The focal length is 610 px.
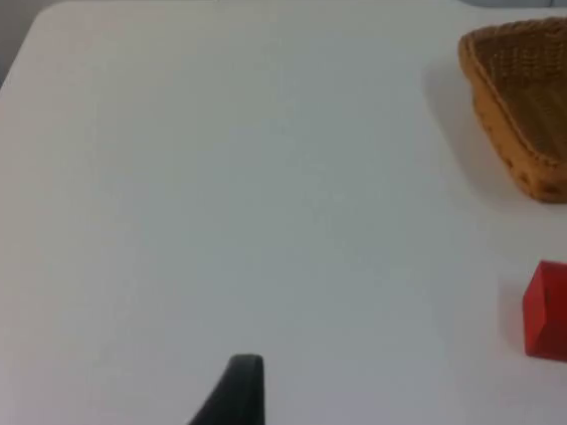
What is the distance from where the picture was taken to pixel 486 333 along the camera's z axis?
0.44 meters

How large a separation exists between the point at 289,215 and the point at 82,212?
175 millimetres

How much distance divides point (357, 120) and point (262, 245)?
17.7 cm

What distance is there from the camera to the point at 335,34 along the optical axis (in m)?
0.69

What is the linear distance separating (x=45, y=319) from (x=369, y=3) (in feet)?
1.67

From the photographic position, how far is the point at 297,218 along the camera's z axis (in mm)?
516

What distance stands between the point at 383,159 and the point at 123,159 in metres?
0.24

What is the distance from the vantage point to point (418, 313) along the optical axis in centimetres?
45.2

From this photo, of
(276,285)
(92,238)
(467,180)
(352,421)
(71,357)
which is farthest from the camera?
(467,180)

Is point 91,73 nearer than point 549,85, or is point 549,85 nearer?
point 549,85

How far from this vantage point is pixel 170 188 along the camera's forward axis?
21.34 inches

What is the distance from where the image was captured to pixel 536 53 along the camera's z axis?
59.1cm

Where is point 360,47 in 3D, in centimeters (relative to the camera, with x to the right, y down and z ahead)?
(8.3, -17.9, 67.5)

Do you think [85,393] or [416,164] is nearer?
[85,393]

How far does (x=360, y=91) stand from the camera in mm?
625

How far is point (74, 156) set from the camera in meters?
0.57

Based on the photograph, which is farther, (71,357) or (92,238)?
(92,238)

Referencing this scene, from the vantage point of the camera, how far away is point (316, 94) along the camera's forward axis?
62.5 centimetres

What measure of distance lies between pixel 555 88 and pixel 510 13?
15.0 centimetres

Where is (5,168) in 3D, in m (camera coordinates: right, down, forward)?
(-0.252, -0.040, 0.564)

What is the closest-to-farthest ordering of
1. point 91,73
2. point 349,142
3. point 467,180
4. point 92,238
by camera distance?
point 92,238 → point 467,180 → point 349,142 → point 91,73

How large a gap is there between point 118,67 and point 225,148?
0.578ft

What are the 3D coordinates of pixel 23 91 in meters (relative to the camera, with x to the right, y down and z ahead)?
(-0.265, -0.123, 0.637)
